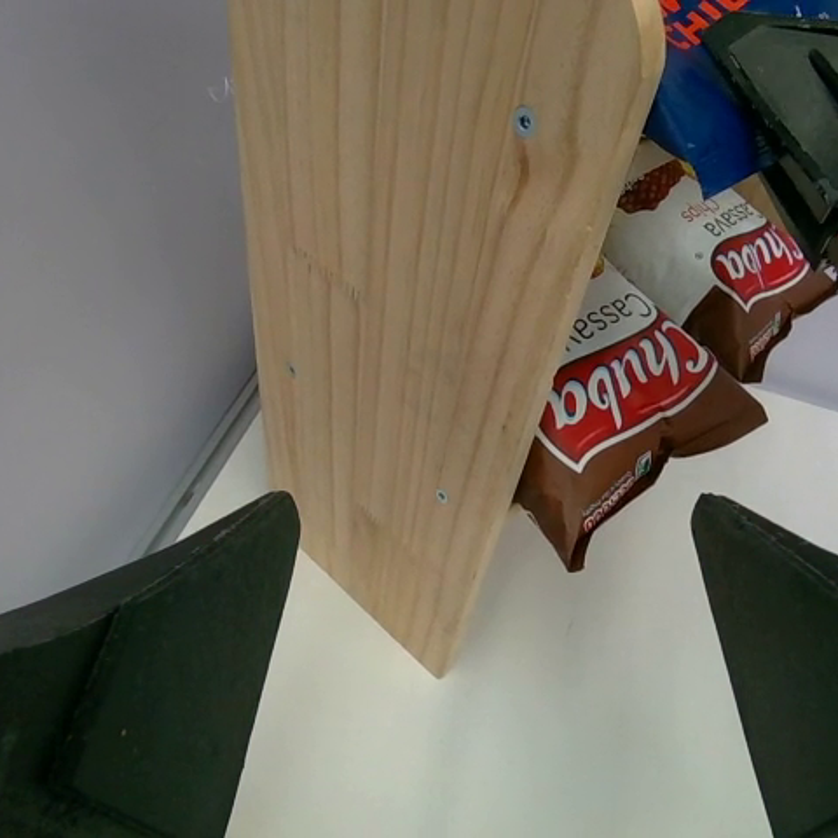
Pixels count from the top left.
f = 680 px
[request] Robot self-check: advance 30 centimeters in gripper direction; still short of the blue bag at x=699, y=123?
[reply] no
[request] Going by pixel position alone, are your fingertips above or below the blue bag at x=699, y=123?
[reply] below
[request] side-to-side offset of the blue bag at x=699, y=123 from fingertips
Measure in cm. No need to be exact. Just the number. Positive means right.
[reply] 6
